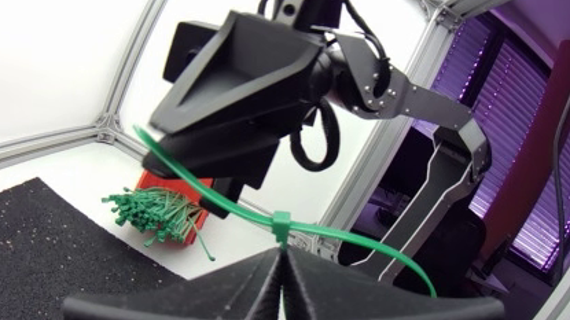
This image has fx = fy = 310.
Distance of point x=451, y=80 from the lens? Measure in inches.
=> Somewhere near 91.0 in.
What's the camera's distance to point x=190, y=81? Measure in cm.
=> 10.4 cm.
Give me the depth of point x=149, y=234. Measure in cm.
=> Its depth is about 55.1 cm.
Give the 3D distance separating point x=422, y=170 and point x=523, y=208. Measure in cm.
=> Straight line: 94.1 cm.
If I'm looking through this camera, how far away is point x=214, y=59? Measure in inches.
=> Somewhere near 4.9 in.
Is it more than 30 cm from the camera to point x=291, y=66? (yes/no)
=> No.
